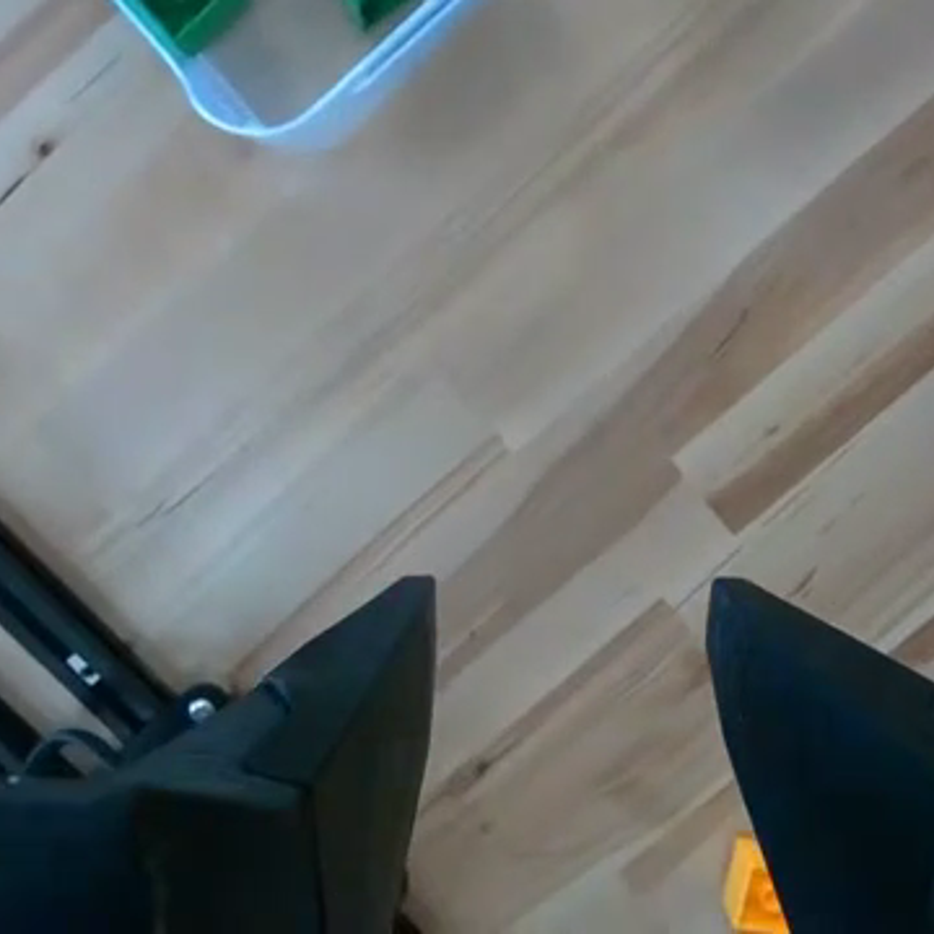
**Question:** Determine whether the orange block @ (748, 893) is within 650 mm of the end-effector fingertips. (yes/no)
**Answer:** Yes.

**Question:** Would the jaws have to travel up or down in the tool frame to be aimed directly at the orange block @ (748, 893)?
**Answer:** Down.

